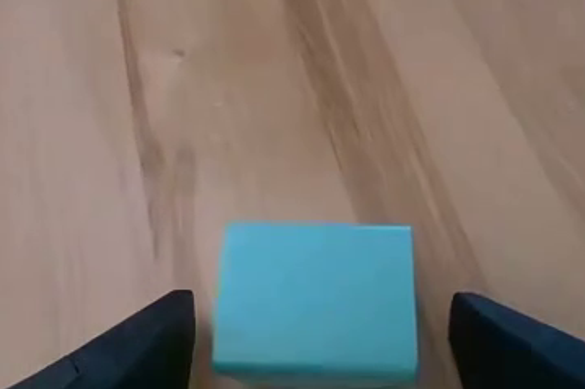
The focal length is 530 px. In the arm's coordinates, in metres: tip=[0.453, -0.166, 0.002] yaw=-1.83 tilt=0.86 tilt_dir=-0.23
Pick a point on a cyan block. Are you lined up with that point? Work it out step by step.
Cyan block: at (316, 306)
Where the gripper would land if lowered vertically: (323, 323)
Error right in the image: about -0.002 m
Error up in the image: about -0.001 m
Image right, in the arm's axes = (cos(yaw), sin(yaw)) = (cos(-1.83), sin(-1.83)) = (-0.256, -0.967)
Image up, in the arm's axes = (-sin(yaw), cos(yaw)) = (0.967, -0.256)
Move = error right * image right + error up * image up = -0.002 * (-0.256, -0.967) + (-0.001) * (0.967, -0.256) = (0.000, 0.002) m
Target = tip + move = (0.453, -0.166) + (0.000, 0.002) = (0.453, -0.164) m
Length of the move = sqrt(0.000^2 + 0.002^2) = 0.002 m
Lined up (within 0.02 m)? 0.002 < 0.02, so yes
